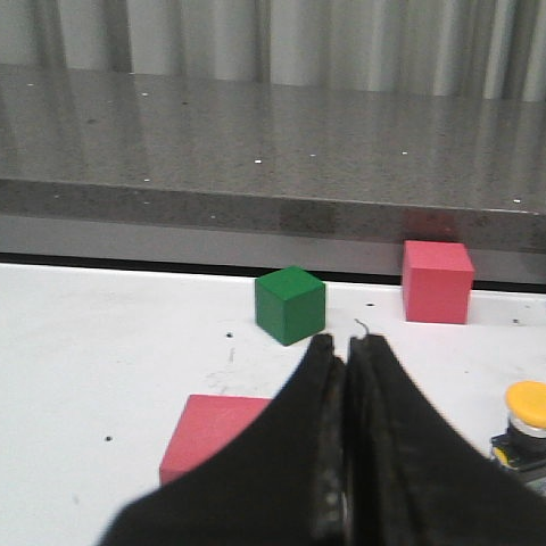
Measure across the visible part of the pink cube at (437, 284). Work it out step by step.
Real size ≈ 8.0 cm
Opposite edges: (436, 322), (439, 243)
Apparent size = √((439 − 436)² + (322 − 243)²) = 79 px
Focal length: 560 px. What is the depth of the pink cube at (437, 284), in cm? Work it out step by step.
Depth = focal length × real size ÷ apparent size = 560 × 8.0 ÷ 79 = 56.7 cm
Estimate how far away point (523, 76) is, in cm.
116.2
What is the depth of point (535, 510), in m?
0.06
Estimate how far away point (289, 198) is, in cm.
56.6
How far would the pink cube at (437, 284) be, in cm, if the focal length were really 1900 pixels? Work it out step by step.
Depth = focal length × real size ÷ apparent size = 1900 × 8.0 ÷ 79 = 192.4 cm
